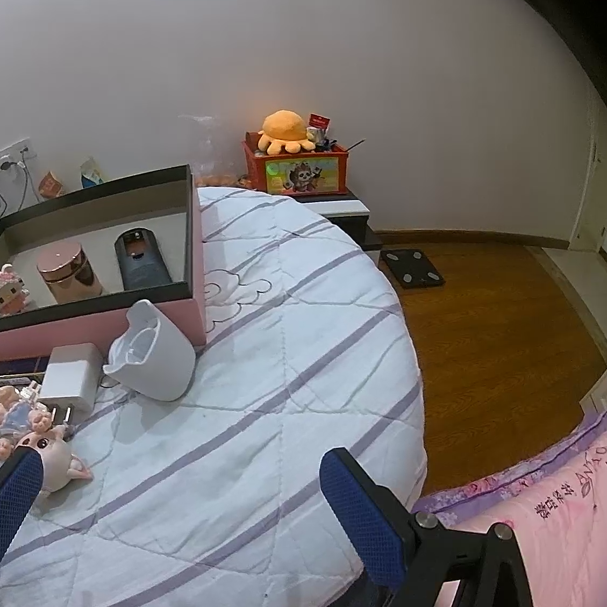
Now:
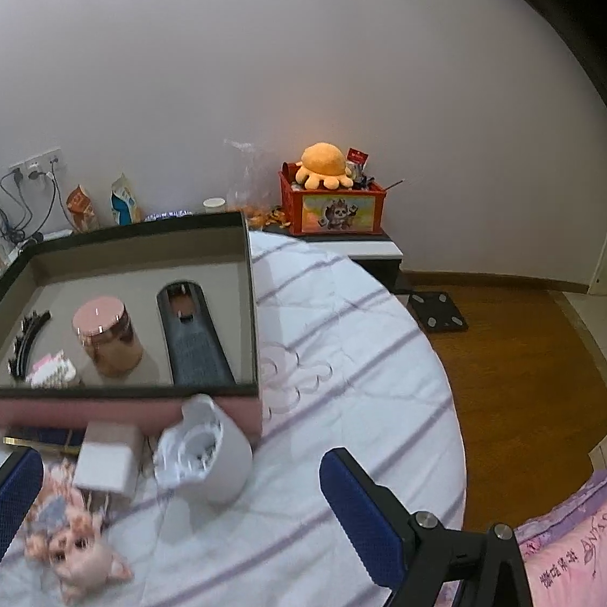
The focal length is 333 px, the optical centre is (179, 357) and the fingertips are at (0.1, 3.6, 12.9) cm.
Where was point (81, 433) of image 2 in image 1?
[47, 358]
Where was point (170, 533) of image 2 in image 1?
[125, 433]
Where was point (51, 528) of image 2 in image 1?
[16, 431]
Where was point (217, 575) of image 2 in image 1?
[169, 467]
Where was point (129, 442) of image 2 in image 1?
[86, 357]
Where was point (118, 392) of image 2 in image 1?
[72, 308]
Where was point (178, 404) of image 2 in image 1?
[123, 312]
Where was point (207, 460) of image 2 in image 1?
[147, 351]
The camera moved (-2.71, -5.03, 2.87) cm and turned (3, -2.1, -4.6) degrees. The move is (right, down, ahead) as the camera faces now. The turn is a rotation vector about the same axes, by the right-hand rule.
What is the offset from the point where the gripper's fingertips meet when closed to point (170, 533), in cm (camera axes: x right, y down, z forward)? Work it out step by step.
Same point in image 1: (125, 433)
Lens distortion: too large to triangulate
Estimated depth: about 18.6 cm
Right of the camera: about -0.6 cm
Down from the camera: about 10.9 cm
Offset = (right, down, depth) - fingertips = (-0.6, 10.9, 18.6) - (0.1, 3.6, 12.9) = (-0.7, 7.3, 5.7) cm
Between the fingers? no
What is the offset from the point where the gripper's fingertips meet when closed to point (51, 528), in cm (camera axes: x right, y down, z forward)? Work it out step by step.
Same point in image 1: (16, 431)
Lens distortion: too large to triangulate
Estimated depth: about 16.8 cm
Right of the camera: about -7.6 cm
Down from the camera: about 10.1 cm
Offset = (right, down, depth) - fingertips = (-7.6, 10.1, 16.8) - (0.1, 3.6, 12.9) = (-7.7, 6.5, 3.9) cm
Between the fingers? no
